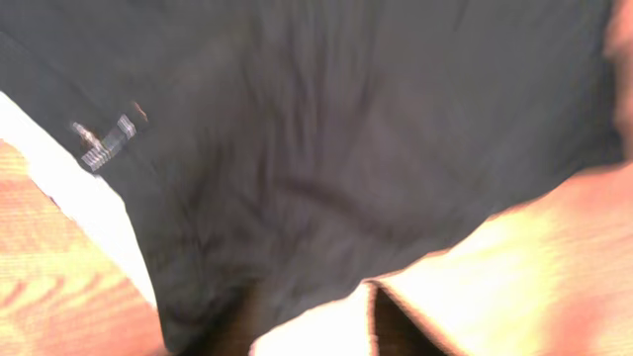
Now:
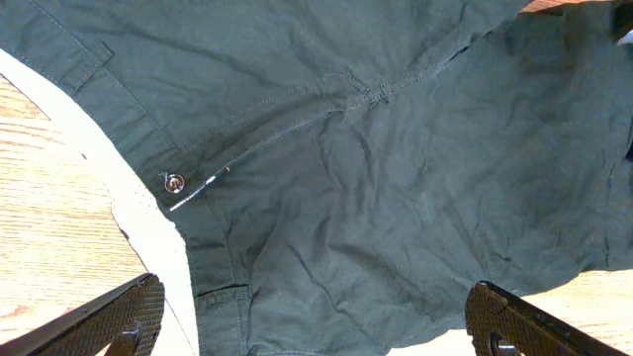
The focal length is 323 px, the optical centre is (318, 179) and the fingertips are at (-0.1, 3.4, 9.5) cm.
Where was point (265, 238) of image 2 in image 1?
[202, 187]
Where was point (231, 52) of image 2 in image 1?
out of view
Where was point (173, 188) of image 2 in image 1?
[89, 145]
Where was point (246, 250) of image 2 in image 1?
[188, 201]
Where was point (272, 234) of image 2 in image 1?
[208, 182]
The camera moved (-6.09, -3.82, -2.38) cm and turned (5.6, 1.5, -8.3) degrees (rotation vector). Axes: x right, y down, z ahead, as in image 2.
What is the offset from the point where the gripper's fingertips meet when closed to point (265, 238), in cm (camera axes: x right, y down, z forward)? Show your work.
Same point in image 1: (202, 187)
Lens distortion: small
Corrected for the turn = (202, 187) rotated by (-5.6, -1.5, 8.3) degrees = (190, 201)
Disparity in x = 190 − 265 = -75 px
Pixels from centre = 190 − 318 = -128 px
Depth = (focal length × move right − pixels from centre × move ahead) ÷ disparity = (323 × (-6.09) − (-128) × (-2.38)) ÷ (-75) = (-1967.07 − 304.64) ÷ (-75) = -2271.71 ÷ (-75) = 30.3 cm
Right of the camera = (x − centre x) × depth ÷ focal length = (265 − 318) × 30.3 ÷ 323 = -5.0 cm
Down from the camera = (y − centre y) × depth ÷ focal length = (238 − 179) × 30.3 ÷ 323 = 5.5 cm
From the fingertips = (right, down, depth) − fingertips = (-5.0, 5.5, 30.3) − (-0.1, 3.4, 9.5) = (-4.9, 2.1, 20.8) cm
Between the fingers? no
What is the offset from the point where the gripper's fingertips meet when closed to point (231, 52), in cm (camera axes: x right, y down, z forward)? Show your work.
Same point in image 1: out of view, so can't triangulate
Depth ≈ 27.3 cm
Right of the camera = (x − centre x) × depth ÷ focal length = (231 − 318) × 27.3 ÷ 323 = -7.4 cm
Down from the camera = (y − centre y) × depth ÷ focal length = (52 − 179) × 27.3 ÷ 323 = -10.7 cm
From the fingertips = (right, down, depth) − fingertips = (-7.4, -10.7, 27.3) − (-0.1, 3.4, 9.5) = (-7.3, -14.1, 17.8) cm
Between the fingers? no
